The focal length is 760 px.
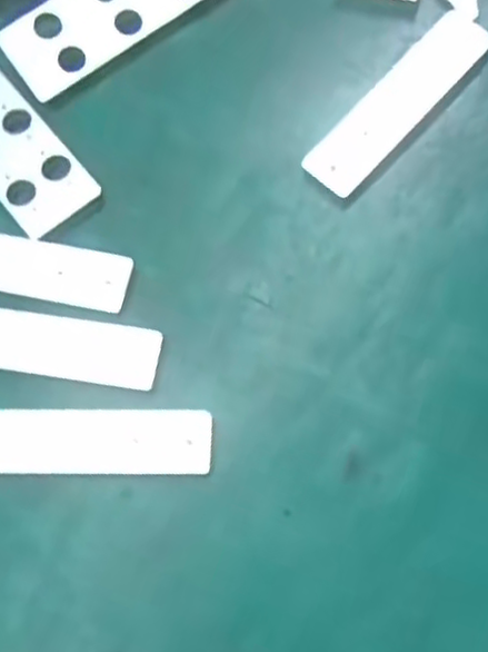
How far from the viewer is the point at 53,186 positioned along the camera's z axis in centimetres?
53.9

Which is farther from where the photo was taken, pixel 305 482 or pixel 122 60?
pixel 122 60

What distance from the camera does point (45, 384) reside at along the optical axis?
49.0 centimetres

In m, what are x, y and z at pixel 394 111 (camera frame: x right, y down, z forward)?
(0.101, -0.141, 0.525)

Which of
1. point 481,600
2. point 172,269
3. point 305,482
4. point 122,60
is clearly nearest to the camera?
point 481,600

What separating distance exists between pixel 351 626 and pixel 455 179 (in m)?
0.30

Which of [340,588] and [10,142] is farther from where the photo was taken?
[10,142]

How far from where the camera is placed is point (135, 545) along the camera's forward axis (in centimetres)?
44.9

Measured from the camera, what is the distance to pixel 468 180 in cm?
51.6

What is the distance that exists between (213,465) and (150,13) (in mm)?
328

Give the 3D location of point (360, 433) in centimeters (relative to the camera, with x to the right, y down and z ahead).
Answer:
(7.2, 6.6, 45.9)

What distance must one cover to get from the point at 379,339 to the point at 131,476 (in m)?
0.18

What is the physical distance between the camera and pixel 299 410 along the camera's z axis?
1.538 feet

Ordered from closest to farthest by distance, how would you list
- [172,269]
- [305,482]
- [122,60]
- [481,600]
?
[481,600] < [305,482] < [172,269] < [122,60]

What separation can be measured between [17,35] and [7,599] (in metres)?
0.38

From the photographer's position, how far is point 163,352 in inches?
19.37

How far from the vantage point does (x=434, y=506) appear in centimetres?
43.5

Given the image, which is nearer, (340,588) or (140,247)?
(340,588)

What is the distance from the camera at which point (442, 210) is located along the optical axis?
0.51 m

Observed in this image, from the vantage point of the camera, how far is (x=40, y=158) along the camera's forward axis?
1.798 ft

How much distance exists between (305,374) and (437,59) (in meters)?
0.23

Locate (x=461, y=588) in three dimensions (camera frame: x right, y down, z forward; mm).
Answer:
(125, 150, 414)

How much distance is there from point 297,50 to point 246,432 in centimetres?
27.9
